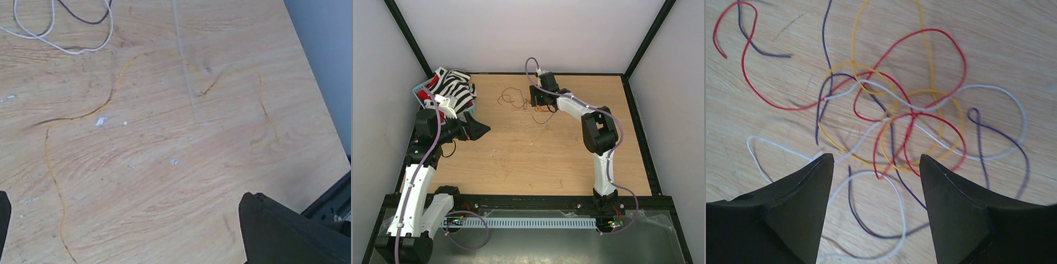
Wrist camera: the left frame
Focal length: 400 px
<question>Give the 3D distance separating point <131, 243> and point <123, 199>.
A. 50 mm B. 35 mm</question>
<answer>A.</answer>
<question>Compare point <150, 263> with point <165, 97>: which one is closer to the camera?
A. point <165, 97> B. point <150, 263></question>
<answer>B.</answer>
<question>Report the depth value at point <131, 243>.
A. 761 mm B. 253 mm C. 1322 mm D. 439 mm</question>
<answer>D.</answer>
<question>Can you tell how far point <182, 208> is from the camera?
A. 980 mm B. 504 mm C. 1903 mm</question>
<answer>B.</answer>
<question>Could you estimate how far point <99, 41> is from the camera?
A. 2094 mm B. 487 mm C. 235 mm D. 1010 mm</question>
<answer>B.</answer>
<question>Please tell me the depth of point <212, 158> as seen from the camera.
A. 999 mm B. 1757 mm C. 323 mm D. 568 mm</question>
<answer>D.</answer>
<question>What's the length of the vector from point <99, 41> to point <182, 208>?
A. 117 mm B. 59 mm C. 232 mm D. 30 mm</question>
<answer>C.</answer>
<question>how far away is point <165, 97> from point <150, 263>
A. 216 mm B. 121 mm</question>
<answer>A.</answer>
